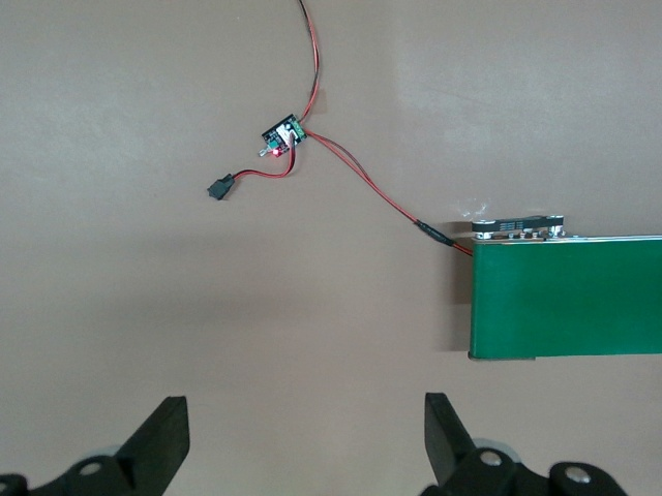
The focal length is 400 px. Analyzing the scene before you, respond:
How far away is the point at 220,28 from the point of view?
1.637ft

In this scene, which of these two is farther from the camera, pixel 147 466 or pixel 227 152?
pixel 227 152

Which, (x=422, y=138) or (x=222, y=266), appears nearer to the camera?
(x=422, y=138)

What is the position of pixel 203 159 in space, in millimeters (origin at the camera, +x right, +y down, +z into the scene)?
(-175, -124, 534)

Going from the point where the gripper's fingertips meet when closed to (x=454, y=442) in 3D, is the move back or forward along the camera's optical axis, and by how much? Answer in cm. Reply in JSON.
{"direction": "back", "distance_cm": 4.9}

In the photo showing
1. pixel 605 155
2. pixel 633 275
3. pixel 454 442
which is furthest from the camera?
pixel 605 155

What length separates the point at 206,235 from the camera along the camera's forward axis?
555 millimetres

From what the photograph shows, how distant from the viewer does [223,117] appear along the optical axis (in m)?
0.52

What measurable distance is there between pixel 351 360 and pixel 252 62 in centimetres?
42.8

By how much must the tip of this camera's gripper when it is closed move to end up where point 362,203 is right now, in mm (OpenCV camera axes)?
(48, -129, 376)

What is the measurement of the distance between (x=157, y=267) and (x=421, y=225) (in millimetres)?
373

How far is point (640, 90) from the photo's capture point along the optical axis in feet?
1.64

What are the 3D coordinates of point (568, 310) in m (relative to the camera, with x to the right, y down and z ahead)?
(0.289, 0.072, 0.491)

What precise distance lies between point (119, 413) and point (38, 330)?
174mm

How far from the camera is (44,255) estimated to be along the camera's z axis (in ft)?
1.86

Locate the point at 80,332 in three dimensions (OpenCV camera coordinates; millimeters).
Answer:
(-377, 118, 590)

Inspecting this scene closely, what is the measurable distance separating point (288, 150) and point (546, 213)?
1.169ft

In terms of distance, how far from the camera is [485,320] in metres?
0.50

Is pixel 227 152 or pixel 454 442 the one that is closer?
pixel 454 442

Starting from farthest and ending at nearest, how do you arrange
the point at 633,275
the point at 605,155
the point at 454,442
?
the point at 605,155
the point at 633,275
the point at 454,442

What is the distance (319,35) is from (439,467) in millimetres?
506

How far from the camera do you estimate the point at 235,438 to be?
0.62 meters

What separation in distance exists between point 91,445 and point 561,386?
0.73 meters

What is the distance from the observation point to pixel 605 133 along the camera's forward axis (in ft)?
1.68

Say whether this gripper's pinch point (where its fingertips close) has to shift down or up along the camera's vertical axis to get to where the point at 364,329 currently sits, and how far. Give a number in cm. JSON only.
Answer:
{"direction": "down", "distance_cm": 4.8}

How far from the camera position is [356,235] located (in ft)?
1.80

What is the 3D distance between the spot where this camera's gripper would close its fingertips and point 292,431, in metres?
0.50
